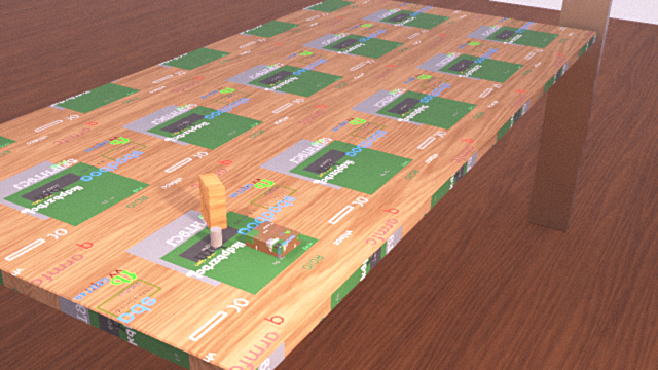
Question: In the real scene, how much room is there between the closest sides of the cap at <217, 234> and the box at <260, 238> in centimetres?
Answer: 3

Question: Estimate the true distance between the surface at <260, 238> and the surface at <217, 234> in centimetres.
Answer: 6

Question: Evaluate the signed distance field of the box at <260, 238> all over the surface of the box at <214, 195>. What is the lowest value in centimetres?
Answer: 5

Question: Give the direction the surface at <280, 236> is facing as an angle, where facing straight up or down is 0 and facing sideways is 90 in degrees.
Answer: 0

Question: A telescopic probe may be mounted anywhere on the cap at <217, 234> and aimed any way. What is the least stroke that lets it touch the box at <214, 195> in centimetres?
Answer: 3

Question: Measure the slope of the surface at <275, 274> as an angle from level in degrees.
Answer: 0

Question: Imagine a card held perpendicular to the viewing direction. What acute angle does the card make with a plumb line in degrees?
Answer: 27

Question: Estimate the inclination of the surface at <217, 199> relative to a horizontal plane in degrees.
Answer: 90

